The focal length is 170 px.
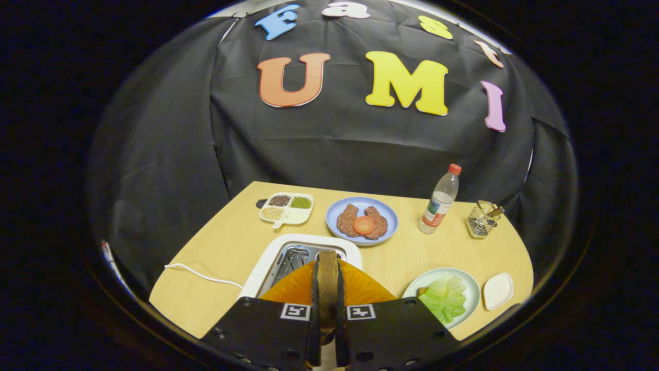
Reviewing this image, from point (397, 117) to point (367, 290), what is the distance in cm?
65.8

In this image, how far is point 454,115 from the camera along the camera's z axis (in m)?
0.49

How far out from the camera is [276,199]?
0.52 meters

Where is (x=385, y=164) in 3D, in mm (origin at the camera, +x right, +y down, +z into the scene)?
(214, -119, 657)

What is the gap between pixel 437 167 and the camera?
2.065 feet

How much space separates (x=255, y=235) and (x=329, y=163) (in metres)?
0.43

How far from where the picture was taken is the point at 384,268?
0.31 m

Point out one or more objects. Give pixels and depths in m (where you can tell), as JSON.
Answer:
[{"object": "pale green plate", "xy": [471, 286]}, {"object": "white toaster", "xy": [273, 262], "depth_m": 0.155}, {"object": "light wooden table", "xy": [232, 247], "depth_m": 0.331}]

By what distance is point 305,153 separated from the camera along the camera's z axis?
658 millimetres

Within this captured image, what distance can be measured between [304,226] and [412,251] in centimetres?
29.4

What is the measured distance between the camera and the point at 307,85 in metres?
0.51

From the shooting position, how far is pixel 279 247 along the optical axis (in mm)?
176

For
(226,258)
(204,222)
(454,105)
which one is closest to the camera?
(226,258)

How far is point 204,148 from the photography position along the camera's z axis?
1.860ft

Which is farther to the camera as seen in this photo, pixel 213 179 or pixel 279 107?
pixel 213 179

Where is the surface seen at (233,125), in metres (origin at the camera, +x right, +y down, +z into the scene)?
(-0.446, -0.323, 0.587)

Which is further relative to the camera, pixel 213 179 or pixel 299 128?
pixel 213 179

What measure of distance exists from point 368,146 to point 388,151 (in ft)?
0.28
